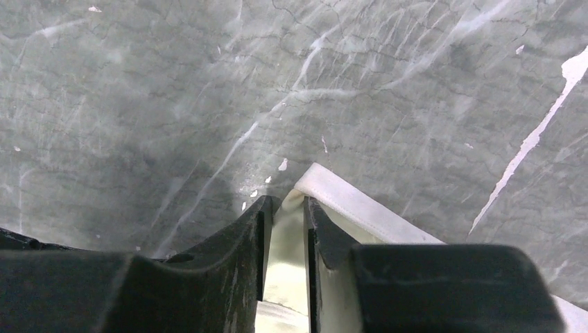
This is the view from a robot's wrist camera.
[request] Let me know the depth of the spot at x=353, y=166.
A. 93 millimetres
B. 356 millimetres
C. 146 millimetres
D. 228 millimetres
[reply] C.
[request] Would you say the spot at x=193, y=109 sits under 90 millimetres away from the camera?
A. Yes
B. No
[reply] B.
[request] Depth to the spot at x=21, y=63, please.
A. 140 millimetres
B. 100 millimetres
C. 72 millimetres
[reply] A.
